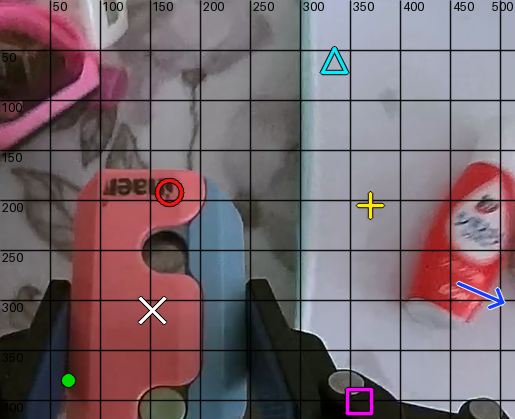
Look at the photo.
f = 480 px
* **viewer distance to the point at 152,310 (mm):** 103
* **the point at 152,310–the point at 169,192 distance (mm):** 28
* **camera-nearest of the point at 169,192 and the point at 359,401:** point at 359,401
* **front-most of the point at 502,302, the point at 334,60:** point at 502,302
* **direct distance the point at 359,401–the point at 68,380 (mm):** 63
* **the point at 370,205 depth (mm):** 166
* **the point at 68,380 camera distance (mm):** 98
